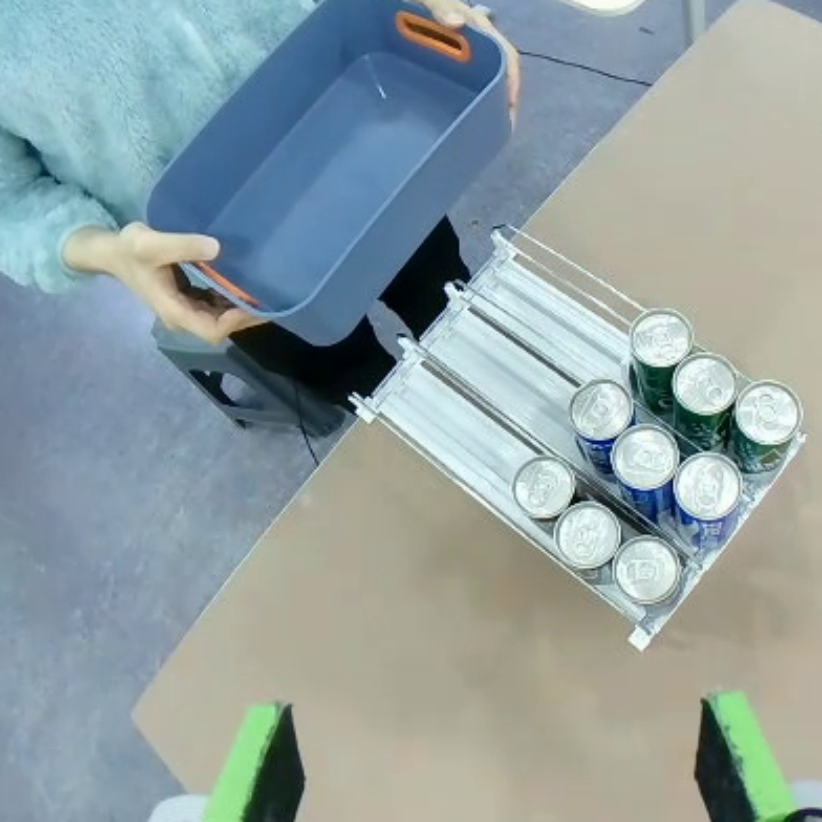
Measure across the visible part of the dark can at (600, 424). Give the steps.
Real size ≈ 4.5 cm
Edges: (568, 412), (621, 433)
Size in the image = sqrt((621 - 568)^2 + (433 - 412)^2) = 57 px
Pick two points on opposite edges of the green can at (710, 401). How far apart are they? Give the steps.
Real size ≈ 4.6 cm
Edges: (674, 401), (732, 401)
Size in the image = 732 - 674 = 58 px
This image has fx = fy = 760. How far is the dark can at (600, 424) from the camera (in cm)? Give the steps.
Depth = focal length * real size / size in the image = 760 * 4.5 / 57 = 60.0 cm
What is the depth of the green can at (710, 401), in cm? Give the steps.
Depth = focal length * real size / size in the image = 760 * 4.6 / 58 = 60.3 cm
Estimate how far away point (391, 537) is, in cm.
74.4
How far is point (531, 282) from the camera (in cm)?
77.5
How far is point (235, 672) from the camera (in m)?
0.746
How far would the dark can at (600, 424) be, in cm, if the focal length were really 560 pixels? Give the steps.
Depth = focal length * real size / size in the image = 560 * 4.5 / 57 = 44.2 cm
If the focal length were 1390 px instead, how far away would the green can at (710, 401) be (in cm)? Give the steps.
Depth = focal length * real size / size in the image = 1390 * 4.6 / 58 = 110.2 cm
